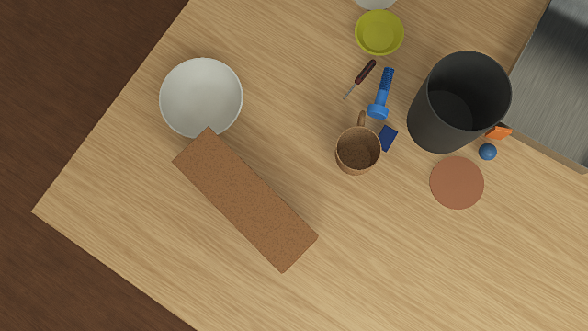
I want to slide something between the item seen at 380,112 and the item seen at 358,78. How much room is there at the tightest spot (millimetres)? 20 millimetres
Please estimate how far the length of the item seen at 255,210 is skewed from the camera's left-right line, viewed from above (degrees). 45°
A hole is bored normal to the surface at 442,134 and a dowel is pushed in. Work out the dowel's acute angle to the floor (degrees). 0°
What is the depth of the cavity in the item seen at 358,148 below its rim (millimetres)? 79 millimetres
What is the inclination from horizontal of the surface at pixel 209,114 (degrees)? 0°
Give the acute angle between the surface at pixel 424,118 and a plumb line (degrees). 0°
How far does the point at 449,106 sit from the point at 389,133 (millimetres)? 125 millimetres
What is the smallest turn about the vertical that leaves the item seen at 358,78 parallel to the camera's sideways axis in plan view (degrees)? 51°
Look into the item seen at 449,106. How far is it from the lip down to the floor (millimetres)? 164 millimetres
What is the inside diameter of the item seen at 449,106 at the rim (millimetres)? 121 millimetres
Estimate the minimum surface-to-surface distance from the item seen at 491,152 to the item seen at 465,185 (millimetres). 14 millimetres
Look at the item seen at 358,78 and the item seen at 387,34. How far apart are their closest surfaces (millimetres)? 9 millimetres
